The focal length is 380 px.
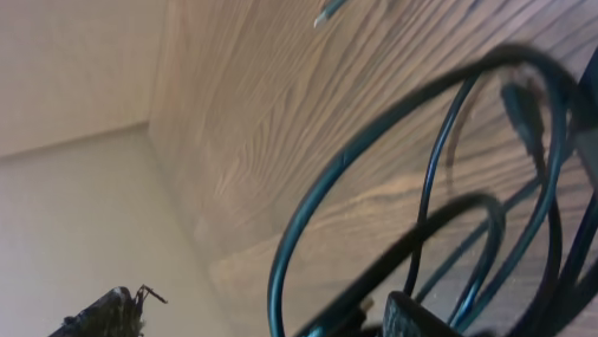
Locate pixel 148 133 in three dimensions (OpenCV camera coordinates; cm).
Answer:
(-38.0, -8.9, 93.8)

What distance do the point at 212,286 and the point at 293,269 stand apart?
0.482 meters

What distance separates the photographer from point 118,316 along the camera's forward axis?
0.264 ft

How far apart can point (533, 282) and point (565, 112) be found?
105 mm

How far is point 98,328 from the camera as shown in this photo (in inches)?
2.80

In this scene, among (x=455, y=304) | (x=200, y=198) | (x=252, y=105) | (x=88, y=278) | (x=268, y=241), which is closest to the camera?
(x=455, y=304)

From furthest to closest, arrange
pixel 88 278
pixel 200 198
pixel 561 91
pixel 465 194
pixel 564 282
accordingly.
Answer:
pixel 88 278 → pixel 200 198 → pixel 465 194 → pixel 564 282 → pixel 561 91

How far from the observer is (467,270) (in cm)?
27.0

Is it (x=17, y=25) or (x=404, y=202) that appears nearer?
(x=404, y=202)

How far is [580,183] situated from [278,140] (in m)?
0.278

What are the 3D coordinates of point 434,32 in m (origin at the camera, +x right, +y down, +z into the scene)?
(0.078, -0.079, 0.230)

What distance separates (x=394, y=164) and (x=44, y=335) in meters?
0.830

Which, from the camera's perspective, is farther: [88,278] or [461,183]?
[88,278]

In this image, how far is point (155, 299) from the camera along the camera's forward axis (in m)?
0.853

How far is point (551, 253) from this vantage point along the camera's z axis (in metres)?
0.217

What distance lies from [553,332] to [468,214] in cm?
7.9

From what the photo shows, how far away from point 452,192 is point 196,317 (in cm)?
77.9

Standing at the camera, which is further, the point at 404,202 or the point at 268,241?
the point at 268,241

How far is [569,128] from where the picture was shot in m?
0.186

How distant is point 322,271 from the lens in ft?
1.443

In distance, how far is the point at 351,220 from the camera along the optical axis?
1.179ft

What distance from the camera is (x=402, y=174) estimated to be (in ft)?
0.947

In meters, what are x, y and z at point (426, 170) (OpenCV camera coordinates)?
(0.086, 0.002, 0.270)
